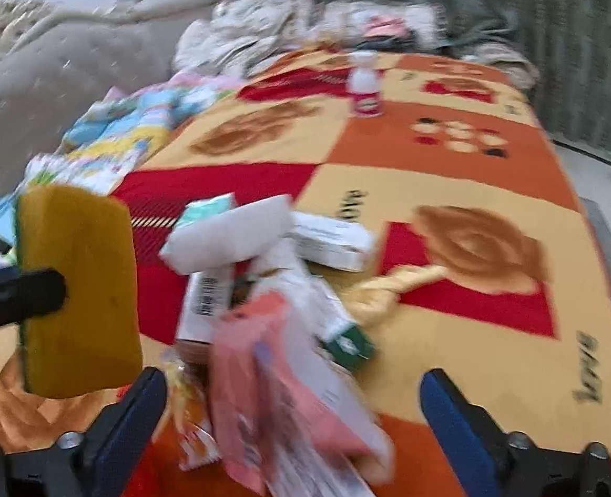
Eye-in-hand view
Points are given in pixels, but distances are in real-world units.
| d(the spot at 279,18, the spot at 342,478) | 1950 millimetres |
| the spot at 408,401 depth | 174 millimetres |
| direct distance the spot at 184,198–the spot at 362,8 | 1562 millimetres |
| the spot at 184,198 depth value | 371 millimetres |
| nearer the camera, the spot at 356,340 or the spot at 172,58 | the spot at 356,340 |
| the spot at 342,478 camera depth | 114 millimetres |
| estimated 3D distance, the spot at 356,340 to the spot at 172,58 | 1774 millimetres |
